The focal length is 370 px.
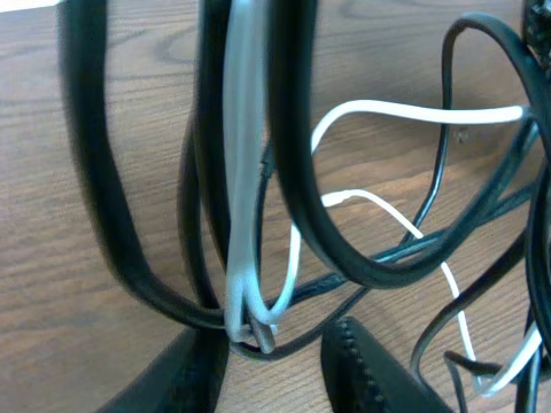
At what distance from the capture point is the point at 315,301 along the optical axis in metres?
0.288

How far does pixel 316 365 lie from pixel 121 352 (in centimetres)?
13.5

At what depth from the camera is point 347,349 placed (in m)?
0.080

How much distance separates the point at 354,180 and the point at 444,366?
0.554ft

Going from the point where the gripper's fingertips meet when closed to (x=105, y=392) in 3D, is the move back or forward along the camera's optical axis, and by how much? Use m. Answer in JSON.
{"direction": "forward", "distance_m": 0.142}

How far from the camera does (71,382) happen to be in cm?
23.7

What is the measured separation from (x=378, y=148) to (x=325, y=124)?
5.8 centimetres

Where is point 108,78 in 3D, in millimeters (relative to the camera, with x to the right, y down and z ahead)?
(-163, -125, 362)

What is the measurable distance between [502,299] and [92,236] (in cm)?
33.7

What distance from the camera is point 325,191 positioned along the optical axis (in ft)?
1.106

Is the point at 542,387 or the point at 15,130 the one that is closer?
the point at 542,387

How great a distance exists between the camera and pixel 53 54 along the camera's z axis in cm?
36.5

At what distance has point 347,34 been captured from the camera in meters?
0.450

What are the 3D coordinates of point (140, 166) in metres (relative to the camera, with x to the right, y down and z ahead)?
(-0.116, -0.034, 0.320)

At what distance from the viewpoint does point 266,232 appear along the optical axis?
30.9 cm

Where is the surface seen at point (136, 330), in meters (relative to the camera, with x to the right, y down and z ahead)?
(-0.097, 0.086, 0.258)

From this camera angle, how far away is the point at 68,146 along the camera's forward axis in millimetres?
318

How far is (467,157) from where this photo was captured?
0.384 metres

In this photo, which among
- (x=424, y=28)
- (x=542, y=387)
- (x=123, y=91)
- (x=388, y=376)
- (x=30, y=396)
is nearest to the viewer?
(x=388, y=376)

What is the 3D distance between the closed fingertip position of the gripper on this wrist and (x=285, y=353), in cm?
18.0

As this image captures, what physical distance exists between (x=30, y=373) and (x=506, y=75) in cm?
56.9

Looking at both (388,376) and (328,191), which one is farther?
(328,191)

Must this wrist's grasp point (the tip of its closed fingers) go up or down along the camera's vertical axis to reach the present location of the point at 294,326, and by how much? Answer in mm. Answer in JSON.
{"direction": "down", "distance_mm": 55}

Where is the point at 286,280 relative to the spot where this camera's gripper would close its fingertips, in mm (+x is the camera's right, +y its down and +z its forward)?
(9, 21, 184)

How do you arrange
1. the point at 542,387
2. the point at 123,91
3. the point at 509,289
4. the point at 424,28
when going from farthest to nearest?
the point at 424,28
the point at 123,91
the point at 509,289
the point at 542,387

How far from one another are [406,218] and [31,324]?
11.97 inches

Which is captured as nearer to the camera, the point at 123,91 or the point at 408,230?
the point at 408,230
